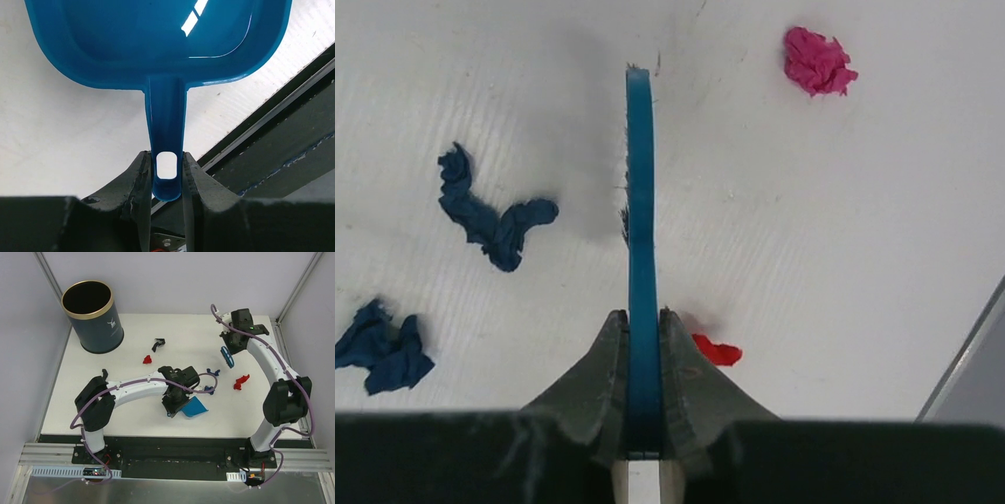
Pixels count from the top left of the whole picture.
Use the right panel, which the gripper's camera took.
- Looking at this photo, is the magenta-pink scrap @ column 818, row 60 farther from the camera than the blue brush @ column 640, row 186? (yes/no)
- yes
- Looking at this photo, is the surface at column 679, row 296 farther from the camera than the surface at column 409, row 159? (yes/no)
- yes
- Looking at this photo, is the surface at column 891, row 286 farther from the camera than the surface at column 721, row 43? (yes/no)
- yes
